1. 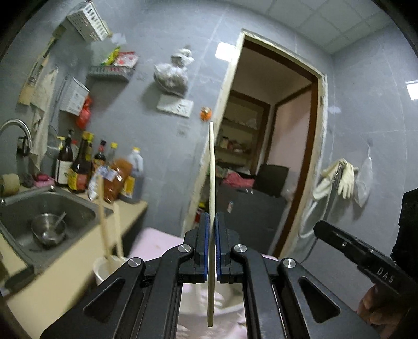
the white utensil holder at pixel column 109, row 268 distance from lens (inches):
5.4
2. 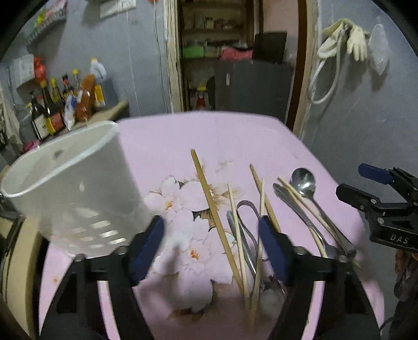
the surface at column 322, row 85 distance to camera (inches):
24.3
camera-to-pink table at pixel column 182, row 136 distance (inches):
12.5
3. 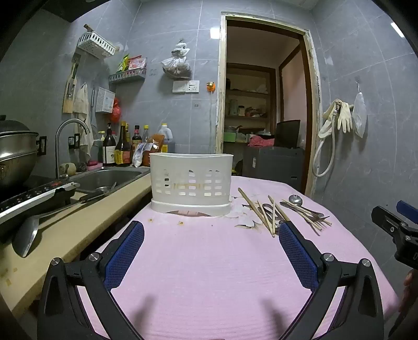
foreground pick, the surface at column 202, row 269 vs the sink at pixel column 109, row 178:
surface at column 202, row 269
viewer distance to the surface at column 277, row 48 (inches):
60.5
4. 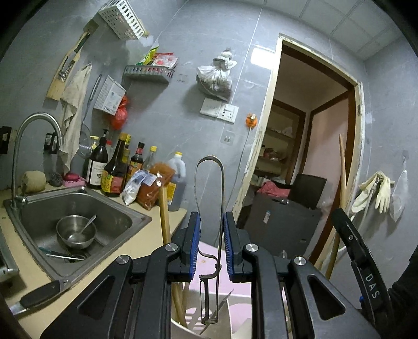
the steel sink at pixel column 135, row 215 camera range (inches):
19.7
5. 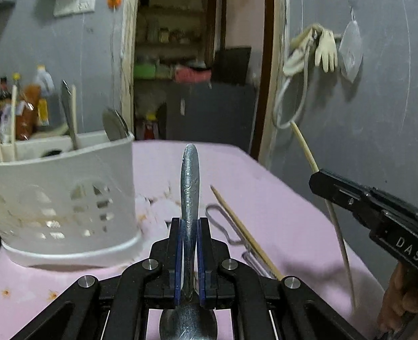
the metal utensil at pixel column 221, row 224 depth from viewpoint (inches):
10.8
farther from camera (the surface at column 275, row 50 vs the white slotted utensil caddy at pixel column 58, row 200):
surface at column 275, row 50
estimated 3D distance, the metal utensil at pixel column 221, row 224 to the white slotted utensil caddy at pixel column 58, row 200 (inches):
8.0
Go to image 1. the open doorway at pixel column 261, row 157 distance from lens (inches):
81.4
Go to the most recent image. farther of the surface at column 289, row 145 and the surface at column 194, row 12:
surface at column 194, row 12
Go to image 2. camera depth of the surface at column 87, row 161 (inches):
2.7
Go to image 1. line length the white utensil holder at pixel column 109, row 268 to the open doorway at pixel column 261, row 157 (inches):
83.6
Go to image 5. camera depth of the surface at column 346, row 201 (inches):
4.8
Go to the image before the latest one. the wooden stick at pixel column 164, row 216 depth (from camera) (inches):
5.0
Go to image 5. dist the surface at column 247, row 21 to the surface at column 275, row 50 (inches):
27.6
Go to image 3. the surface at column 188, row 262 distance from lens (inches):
7.6
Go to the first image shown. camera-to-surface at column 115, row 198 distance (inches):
24.3
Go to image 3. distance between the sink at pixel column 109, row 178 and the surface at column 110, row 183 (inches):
1.1
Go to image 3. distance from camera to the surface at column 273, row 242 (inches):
9.7
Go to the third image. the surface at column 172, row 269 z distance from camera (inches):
6.9
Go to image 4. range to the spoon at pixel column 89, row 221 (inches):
18.4
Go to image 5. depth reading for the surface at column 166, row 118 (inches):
64.0
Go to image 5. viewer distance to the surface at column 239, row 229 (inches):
10.6
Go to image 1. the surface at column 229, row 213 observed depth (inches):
50.5
